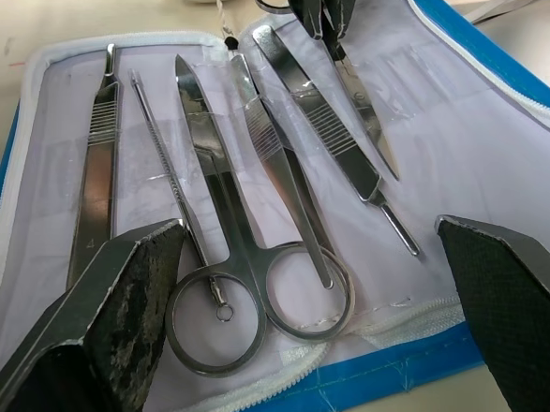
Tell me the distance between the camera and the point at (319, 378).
3.2in

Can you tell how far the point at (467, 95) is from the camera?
4.9in

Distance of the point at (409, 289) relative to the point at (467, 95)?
2.9in

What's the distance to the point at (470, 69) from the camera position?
5.2in

